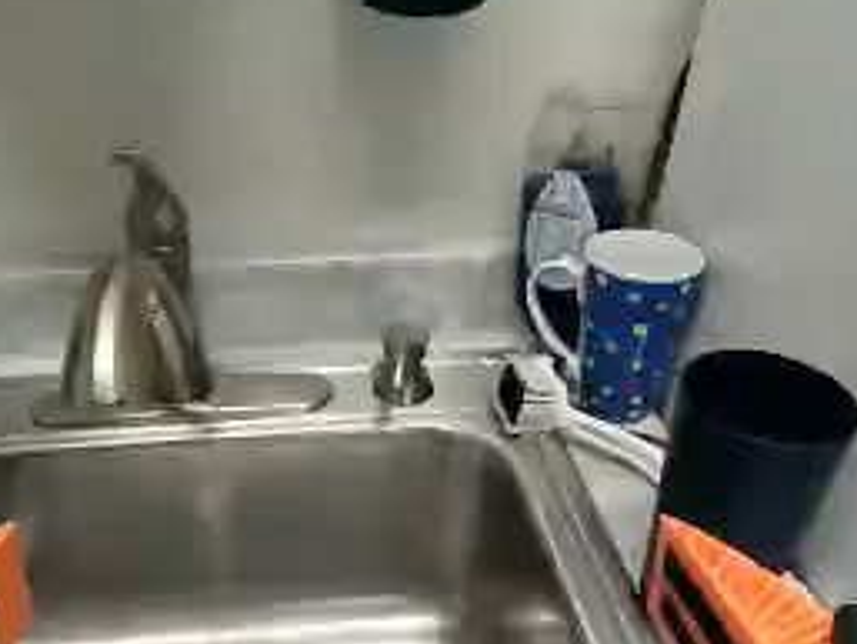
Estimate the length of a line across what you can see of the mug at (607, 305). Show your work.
Physical span ≈ 13.1 cm
Edge pixels: (580, 383), (634, 228)
Span in pixels = √((634 - 580)² + (383 - 228)²) = 164 px
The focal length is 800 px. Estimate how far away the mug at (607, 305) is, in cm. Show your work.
Distance from the camera = focal length · physical span / span in pixels = 800 · 13.1 / 164 = 63.9 cm
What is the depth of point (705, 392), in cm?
46.0
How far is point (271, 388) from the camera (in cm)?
70.6
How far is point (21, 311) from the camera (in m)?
0.72
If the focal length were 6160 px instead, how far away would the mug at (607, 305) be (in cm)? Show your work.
Distance from the camera = focal length · physical span / span in pixels = 6160 · 13.1 / 164 = 492.0 cm
